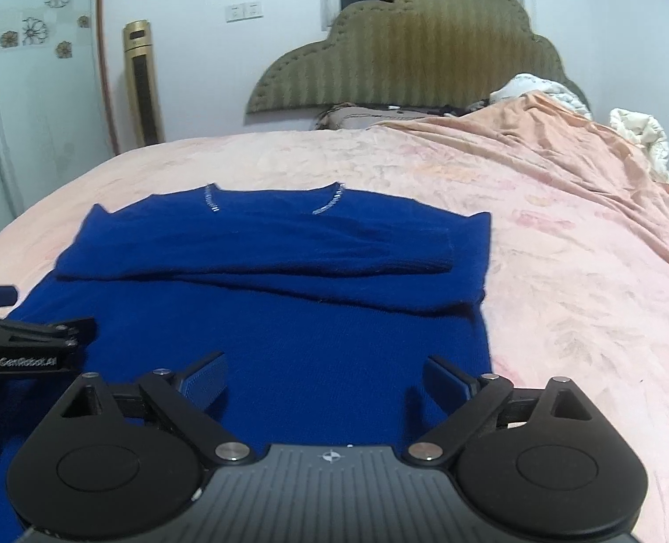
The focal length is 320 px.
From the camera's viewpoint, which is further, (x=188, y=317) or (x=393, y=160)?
(x=393, y=160)

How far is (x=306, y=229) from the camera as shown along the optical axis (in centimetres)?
29.4

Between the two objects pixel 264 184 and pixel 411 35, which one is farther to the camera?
pixel 411 35

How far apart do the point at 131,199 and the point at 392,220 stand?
39.1cm

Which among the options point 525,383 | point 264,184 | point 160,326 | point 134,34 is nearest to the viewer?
point 525,383

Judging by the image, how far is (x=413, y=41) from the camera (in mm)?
1239

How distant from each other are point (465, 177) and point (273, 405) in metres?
0.411

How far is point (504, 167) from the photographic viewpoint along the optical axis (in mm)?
488

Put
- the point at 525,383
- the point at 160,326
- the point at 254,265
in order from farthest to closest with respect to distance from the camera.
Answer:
the point at 254,265
the point at 160,326
the point at 525,383

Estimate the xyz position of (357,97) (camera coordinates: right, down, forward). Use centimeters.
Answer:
(10.9, -81.4, 137.9)

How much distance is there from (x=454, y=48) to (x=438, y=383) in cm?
171.0

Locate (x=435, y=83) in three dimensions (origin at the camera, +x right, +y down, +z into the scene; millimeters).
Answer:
(496, -923, 1363)

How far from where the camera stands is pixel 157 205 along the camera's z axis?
1.231 ft

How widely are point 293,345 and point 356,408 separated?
2.28 inches

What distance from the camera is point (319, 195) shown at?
0.372m

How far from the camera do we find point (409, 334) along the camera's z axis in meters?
0.199

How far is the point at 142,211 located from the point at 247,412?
0.328m

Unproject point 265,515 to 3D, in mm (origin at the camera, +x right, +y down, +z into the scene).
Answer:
(-10, 38, 40)

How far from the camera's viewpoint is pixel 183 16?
106.3 centimetres

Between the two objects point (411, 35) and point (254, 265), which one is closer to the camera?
point (254, 265)

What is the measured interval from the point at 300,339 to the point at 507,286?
6.54 inches

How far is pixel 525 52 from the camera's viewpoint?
1.272 metres

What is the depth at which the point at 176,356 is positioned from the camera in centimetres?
18.7
